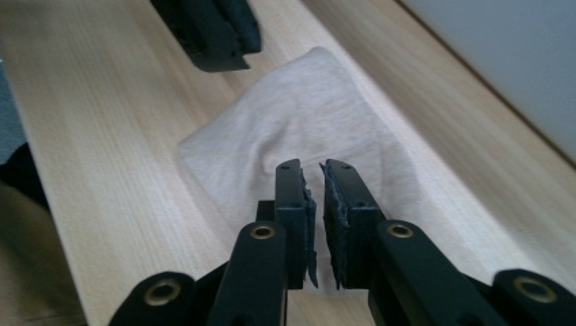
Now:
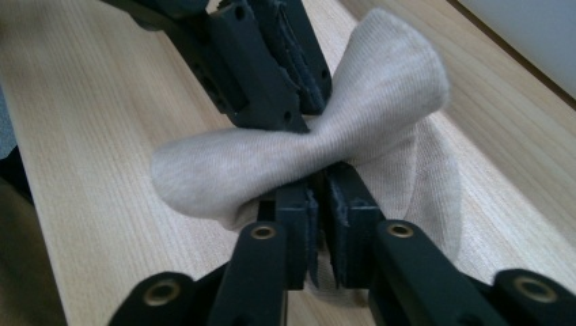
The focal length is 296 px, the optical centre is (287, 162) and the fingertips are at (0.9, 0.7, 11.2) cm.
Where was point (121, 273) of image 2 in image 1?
[131, 273]
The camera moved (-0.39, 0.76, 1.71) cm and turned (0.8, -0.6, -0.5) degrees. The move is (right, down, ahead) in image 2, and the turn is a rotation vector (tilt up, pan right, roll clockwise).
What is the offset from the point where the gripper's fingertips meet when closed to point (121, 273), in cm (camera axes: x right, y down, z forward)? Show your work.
In image 1: (131, 273)
Lens distortion: small
With the camera's turn undone = (131, 273) rotated by (-0.8, 0.6, 0.5) degrees = (133, 276)
Disparity in x = 133 - 121 = 12 px
Pixels from centre = 133 - 287 = -154 px
Depth = (focal length * move right - pixels from centre * move ahead) / disparity = (296 * (-0.39) - (-154) * 1.71) / 12 = (-115.44 - (-263.34)) / 12 = 147.9 / 12 = 12.3 cm
Right of the camera = (x - centre x) * depth / focal length = (121 - 287) * 12.3 / 296 = -6.9 cm
Down from the camera = (y - centre y) * depth / focal length = (273 - 162) * 12.3 / 296 = 4.6 cm
Offset = (right, down, depth) - fingertips = (-6.9, 4.6, 12.3) - (0.9, 0.7, 11.2) = (-7.8, 3.9, 1.1) cm
Would the fingertips close on that exact spot? no
